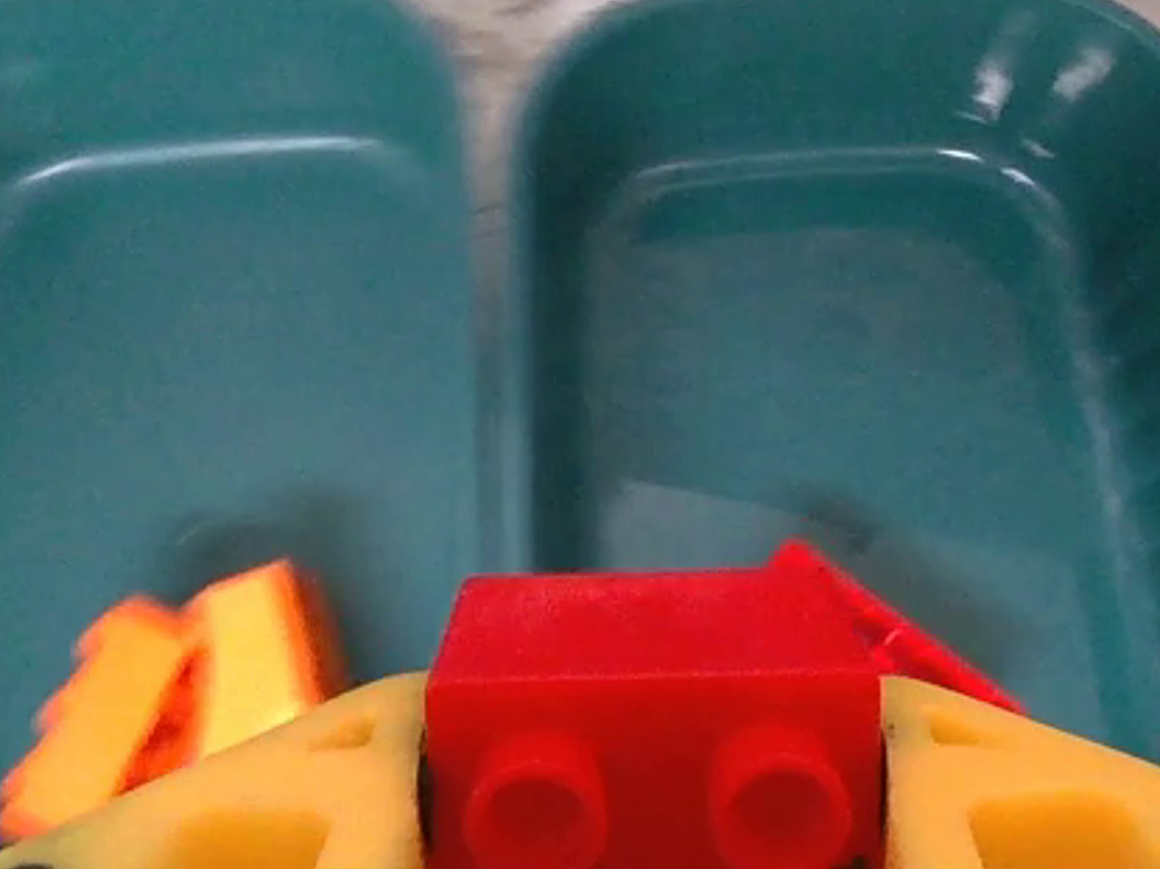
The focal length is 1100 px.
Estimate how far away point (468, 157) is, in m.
0.241
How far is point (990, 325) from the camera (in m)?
0.292
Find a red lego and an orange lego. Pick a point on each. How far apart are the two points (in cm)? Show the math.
Red lego: at (658, 741), depth ≈ 7.2 cm
Orange lego: at (99, 725), depth ≈ 22.7 cm
Difference across the image ≈ 12.8 cm
Depth difference = 22.7 - 7.2 = 15.5 cm
Straight-line distance = √(difference across the image² + depth difference²) = √(12.8² + 15.5²) = 20.1 cm
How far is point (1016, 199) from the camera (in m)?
0.300
